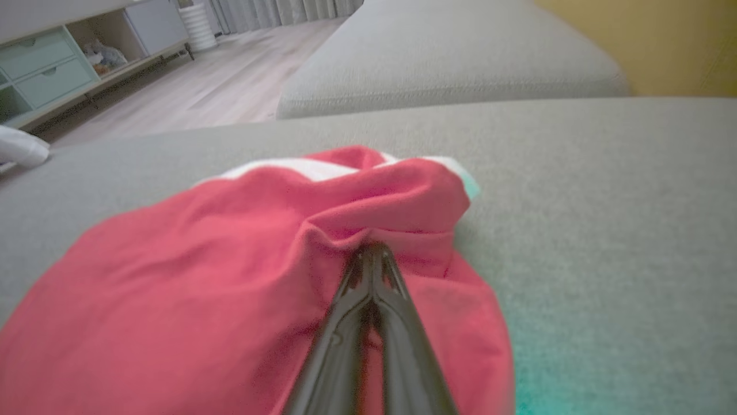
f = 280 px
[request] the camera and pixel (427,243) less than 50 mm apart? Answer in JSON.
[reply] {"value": false}
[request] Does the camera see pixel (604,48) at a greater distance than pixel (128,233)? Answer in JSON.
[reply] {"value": true}
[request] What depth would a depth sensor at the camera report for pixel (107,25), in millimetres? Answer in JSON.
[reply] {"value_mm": 1878}
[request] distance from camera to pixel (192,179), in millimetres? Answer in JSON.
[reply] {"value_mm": 214}
